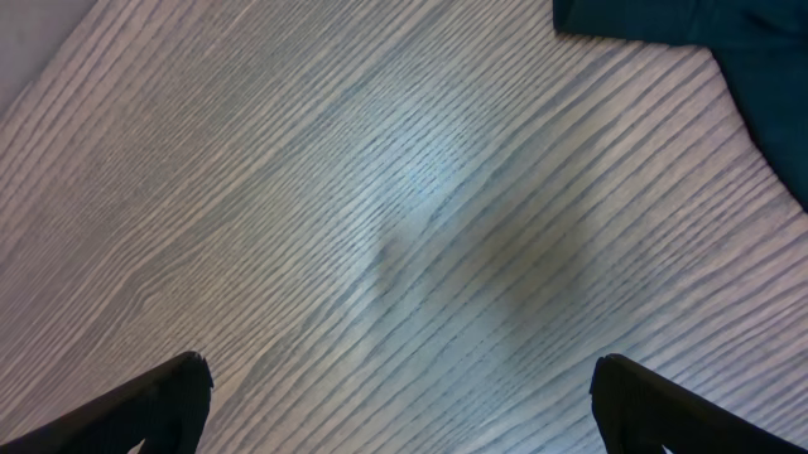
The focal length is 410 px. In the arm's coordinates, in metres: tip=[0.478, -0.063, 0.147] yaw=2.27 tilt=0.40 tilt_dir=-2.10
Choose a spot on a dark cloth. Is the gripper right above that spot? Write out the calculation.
Dark cloth: at (753, 30)
Where the gripper would land: (437, 269)
Gap right in the image ≈ 0.161 m
Gap up in the image ≈ 0.129 m
Image right, in the arm's axes = (cos(yaw), sin(yaw)) = (cos(2.27), sin(2.27)) = (-0.644, 0.765)
Image up, in the arm's axes = (-sin(yaw), cos(yaw)) = (-0.765, -0.644)
Move = gap right · image right + gap up · image up = 0.161 · (-0.644, 0.765) + 0.129 · (-0.765, -0.644) = (-0.202, 0.040) m
New position = tip + move = (0.478, -0.063) + (-0.202, 0.040) = (0.276, -0.023) m
Length of the move = √((-0.202)² + 0.040²) = 0.206 m
Lined up (within 0.02 m)? 0.206 ≥ 0.02, so no
